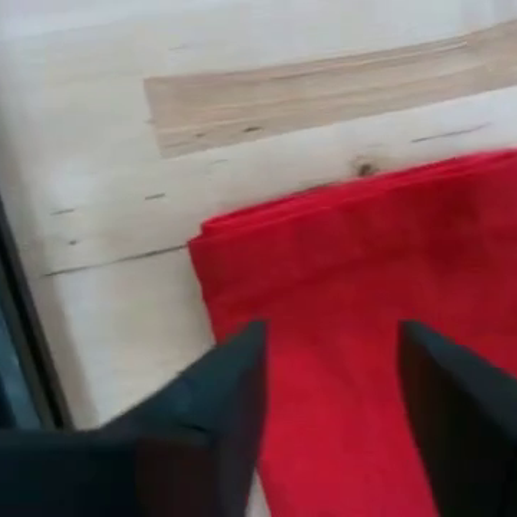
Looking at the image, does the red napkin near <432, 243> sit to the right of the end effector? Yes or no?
Yes.
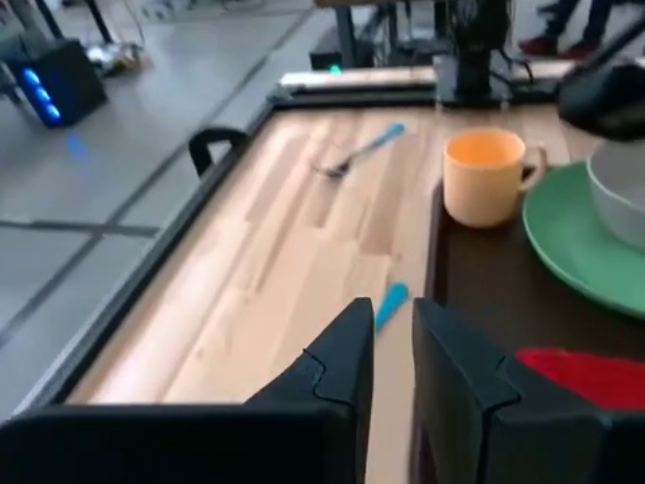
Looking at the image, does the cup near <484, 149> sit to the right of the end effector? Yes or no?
Yes.
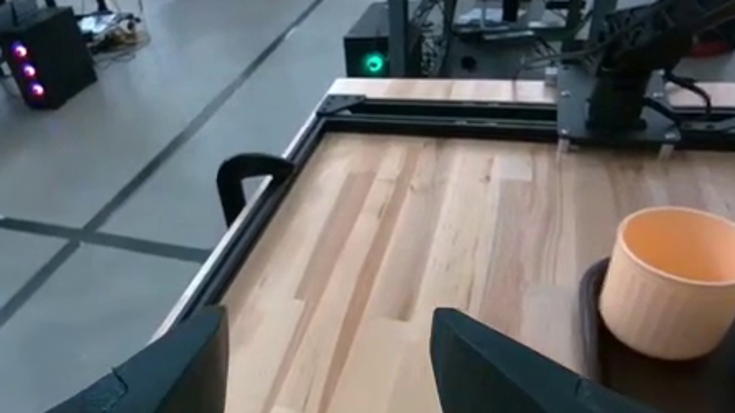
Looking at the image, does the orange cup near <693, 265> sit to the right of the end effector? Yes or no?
Yes.
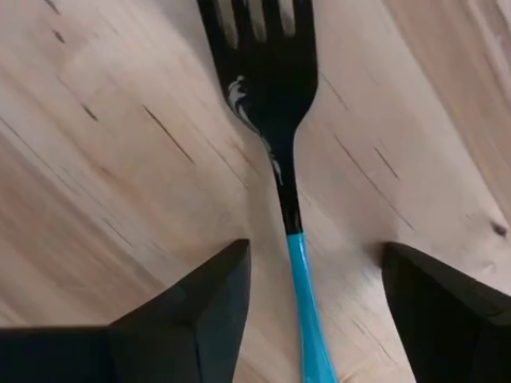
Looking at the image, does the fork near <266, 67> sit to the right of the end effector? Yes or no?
No.
